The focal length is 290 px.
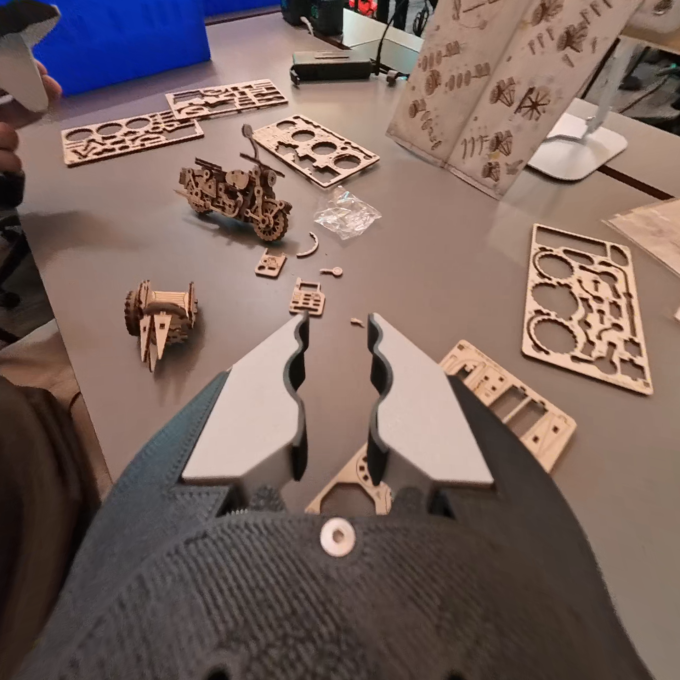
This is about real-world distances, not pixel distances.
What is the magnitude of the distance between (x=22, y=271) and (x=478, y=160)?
1.718 meters

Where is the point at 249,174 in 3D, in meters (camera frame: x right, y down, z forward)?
(-0.085, -0.156, 0.268)

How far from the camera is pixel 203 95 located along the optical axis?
43.9 centimetres

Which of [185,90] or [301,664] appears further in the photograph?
[185,90]

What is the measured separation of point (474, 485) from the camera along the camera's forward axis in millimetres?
62

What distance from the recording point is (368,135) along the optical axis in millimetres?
393

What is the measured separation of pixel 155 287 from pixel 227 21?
2.518ft

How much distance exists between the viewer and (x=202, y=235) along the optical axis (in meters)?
0.288

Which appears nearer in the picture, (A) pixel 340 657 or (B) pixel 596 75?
(A) pixel 340 657

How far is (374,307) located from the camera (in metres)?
0.247

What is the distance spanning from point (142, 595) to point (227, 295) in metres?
0.232

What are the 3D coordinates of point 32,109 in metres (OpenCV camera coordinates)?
(-0.265, -0.199, 0.246)

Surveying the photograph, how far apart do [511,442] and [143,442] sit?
0.212 m

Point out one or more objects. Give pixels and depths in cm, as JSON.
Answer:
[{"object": "grey table", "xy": [423, 265], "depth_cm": 27.2}, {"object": "wooden sidecar-like assembly", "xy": [160, 320], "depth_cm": 19.8}, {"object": "built wooden motorcycle", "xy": [235, 195], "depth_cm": 27.8}, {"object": "crumpled plastic bag", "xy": [346, 213], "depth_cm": 30.2}, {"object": "cut-out sheet", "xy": [508, 404], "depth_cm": 20.1}, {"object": "folded instruction sheet", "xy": [497, 92], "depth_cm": 29.7}]

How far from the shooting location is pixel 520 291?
0.257 metres

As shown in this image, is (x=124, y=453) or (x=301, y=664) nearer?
(x=301, y=664)

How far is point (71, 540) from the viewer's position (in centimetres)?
19.0

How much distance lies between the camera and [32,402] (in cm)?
22.6
